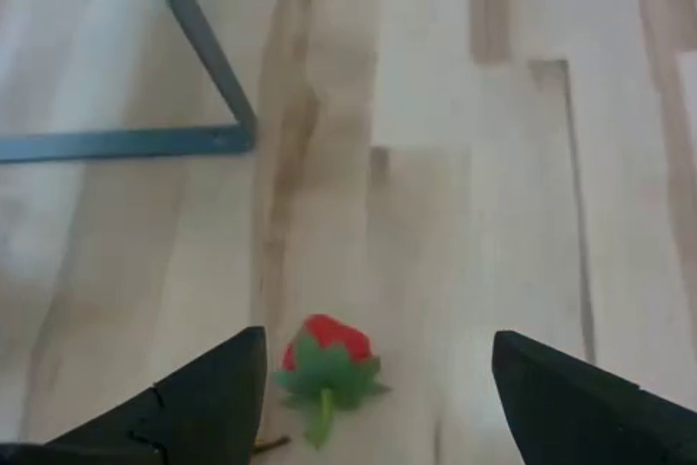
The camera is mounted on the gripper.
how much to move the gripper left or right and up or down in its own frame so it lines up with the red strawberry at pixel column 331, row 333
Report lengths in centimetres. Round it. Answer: 1 to the left / 2 down
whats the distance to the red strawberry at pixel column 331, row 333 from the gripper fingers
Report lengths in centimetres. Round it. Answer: 5
